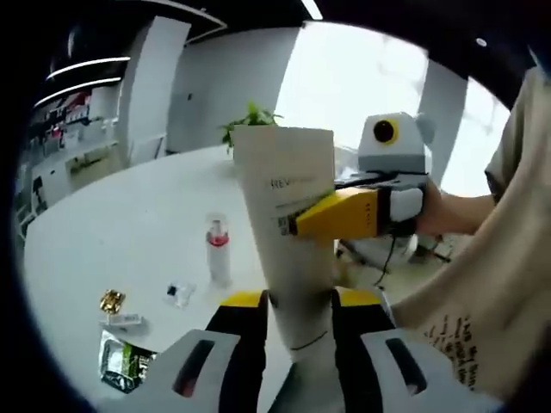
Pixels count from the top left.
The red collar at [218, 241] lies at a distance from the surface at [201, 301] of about 14.6 cm.
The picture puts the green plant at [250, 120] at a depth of 91.4 cm.
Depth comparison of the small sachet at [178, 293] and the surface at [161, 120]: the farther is the surface at [161, 120].
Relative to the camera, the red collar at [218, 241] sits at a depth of 31.0 cm.
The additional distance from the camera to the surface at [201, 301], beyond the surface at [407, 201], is 20.9 cm.
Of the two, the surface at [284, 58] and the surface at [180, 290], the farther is the surface at [284, 58].
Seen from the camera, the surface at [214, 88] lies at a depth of 220.3 cm.
